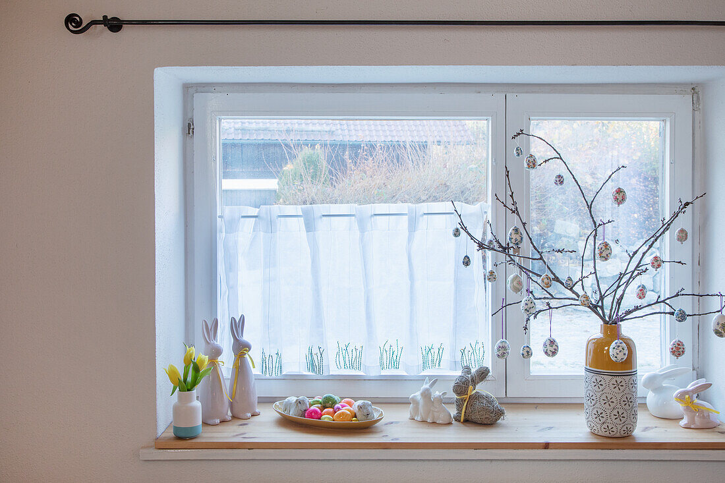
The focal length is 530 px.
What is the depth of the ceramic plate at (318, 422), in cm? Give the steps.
Edge pixels: (275, 412), (384, 417)
Physical span ≈ 30.6 cm
Span in pixels = √((384 - 275)² + (417 - 412)²) = 109 px
Distance from the camera = focal length × physical span / span in pixels = 530 × 30.6 / 109 = 148.8 cm
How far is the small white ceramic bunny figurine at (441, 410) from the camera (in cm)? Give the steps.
Edge pixels: (443, 391), (443, 424)
Physical span ≈ 9.5 cm
Span in pixels = 424 - 391 = 33 px
Distance from the camera = focal length × physical span / span in pixels = 530 × 9.5 / 33 = 152.6 cm
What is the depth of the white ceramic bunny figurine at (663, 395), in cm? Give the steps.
Edge pixels: (669, 364), (669, 419)
Physical span ≈ 16.2 cm
Span in pixels = 419 - 364 = 55 px
Distance from the camera = focal length × physical span / span in pixels = 530 × 16.2 / 55 = 156.1 cm
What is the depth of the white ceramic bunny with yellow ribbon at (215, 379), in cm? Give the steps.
Edge pixels: (204, 319), (218, 424)
Physical span ≈ 30.7 cm
Span in pixels = √((218 - 204)² + (424 - 319)²) = 106 px
Distance from the camera = focal length × physical span / span in pixels = 530 × 30.7 / 106 = 153.5 cm
